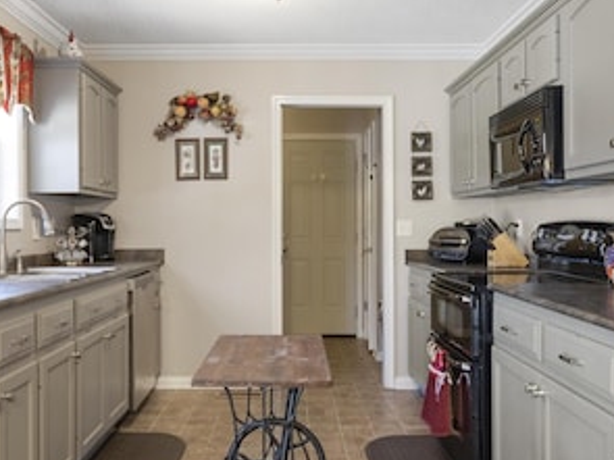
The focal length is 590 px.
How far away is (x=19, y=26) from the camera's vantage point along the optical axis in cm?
336

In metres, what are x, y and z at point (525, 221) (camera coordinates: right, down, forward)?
(1.39, -0.05, 3.88)

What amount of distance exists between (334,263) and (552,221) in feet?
10.6

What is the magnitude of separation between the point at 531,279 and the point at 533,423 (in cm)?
89

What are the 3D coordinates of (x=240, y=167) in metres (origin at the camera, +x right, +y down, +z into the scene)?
(-0.50, -0.46, 4.29)

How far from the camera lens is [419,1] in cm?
347

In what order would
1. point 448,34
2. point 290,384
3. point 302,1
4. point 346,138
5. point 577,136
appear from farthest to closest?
point 346,138 → point 448,34 → point 302,1 → point 577,136 → point 290,384

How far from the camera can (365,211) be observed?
5.93m

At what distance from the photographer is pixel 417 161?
437 centimetres

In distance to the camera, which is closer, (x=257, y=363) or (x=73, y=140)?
(x=257, y=363)

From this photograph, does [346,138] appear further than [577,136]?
Yes

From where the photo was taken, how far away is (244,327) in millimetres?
4315

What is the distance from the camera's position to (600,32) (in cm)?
230

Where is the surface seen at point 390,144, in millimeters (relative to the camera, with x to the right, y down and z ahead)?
(596, -624, 4343)

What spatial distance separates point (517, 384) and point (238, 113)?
276cm

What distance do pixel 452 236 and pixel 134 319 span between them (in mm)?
2073

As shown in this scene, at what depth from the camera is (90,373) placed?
2768 mm

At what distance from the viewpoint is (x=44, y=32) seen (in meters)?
3.64

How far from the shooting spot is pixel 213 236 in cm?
430

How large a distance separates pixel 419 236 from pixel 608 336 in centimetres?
272

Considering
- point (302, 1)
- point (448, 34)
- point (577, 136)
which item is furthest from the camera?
point (448, 34)

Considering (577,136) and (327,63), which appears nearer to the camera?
(577,136)

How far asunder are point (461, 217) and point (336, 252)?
7.50 feet
